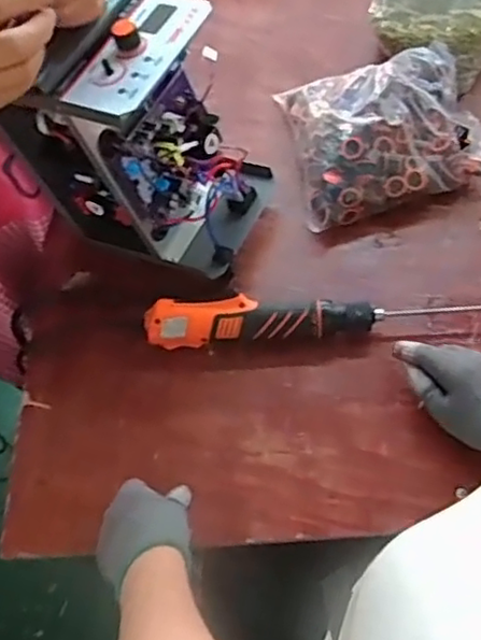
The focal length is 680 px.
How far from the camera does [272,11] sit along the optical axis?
94.1 cm

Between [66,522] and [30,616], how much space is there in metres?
0.828

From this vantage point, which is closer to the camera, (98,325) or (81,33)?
(81,33)

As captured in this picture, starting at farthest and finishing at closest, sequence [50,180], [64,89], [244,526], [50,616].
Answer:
1. [50,616]
2. [50,180]
3. [244,526]
4. [64,89]

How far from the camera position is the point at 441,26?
80.3cm

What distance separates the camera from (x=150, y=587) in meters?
0.489

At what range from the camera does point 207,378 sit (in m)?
0.699

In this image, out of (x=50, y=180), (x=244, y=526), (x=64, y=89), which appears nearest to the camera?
(x=64, y=89)

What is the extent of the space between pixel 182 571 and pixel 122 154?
35.2 centimetres

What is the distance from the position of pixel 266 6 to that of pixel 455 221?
1.426 ft

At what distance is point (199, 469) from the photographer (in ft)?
2.148

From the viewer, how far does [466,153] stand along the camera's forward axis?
728mm

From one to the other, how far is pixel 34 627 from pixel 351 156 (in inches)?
43.26

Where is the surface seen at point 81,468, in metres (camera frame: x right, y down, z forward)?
(-0.152, 0.142, 0.676)

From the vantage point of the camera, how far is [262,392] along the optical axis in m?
0.685

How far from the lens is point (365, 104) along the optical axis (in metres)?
0.746

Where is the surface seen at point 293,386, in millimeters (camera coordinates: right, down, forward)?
(53, 66, 684)

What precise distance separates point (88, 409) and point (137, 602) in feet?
0.820

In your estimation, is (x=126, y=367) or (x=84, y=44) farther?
(x=126, y=367)

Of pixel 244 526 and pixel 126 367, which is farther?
pixel 126 367

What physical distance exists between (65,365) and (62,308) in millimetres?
62

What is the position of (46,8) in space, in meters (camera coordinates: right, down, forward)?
(-0.142, -0.228, 0.497)

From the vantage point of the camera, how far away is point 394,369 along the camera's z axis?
0.677 meters
